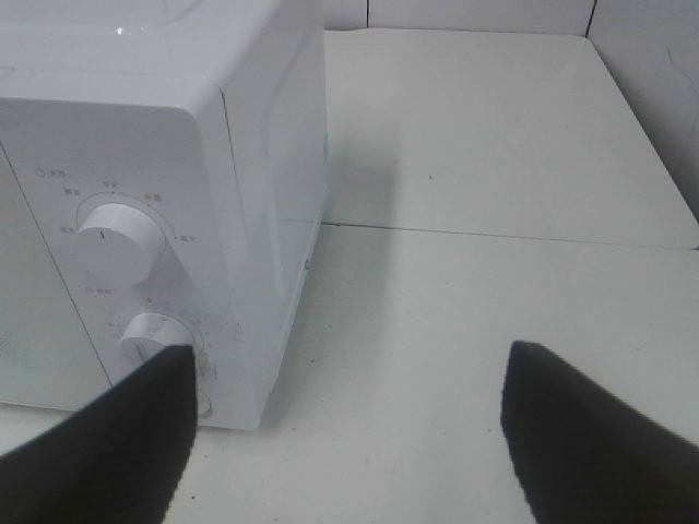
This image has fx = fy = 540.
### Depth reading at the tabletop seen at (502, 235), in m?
0.555 m.

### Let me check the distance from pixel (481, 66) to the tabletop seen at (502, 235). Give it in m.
0.451 m.

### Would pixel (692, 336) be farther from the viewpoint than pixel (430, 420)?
Yep.

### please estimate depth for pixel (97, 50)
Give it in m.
0.262 m.

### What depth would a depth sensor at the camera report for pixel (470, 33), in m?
1.025 m.

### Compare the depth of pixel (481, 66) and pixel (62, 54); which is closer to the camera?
Pixel (62, 54).

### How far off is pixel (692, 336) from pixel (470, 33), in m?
0.741 m.

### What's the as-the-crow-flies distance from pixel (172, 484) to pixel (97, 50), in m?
0.225 m.

